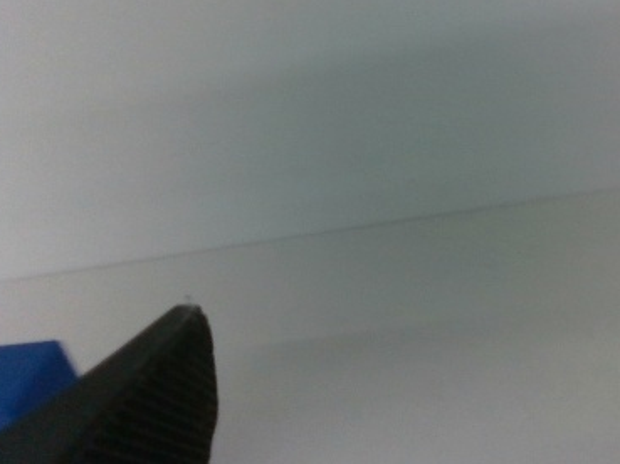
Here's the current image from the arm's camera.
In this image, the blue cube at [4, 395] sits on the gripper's left.
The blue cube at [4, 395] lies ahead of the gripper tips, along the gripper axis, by 21.0 cm.
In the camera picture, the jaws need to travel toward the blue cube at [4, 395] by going down.
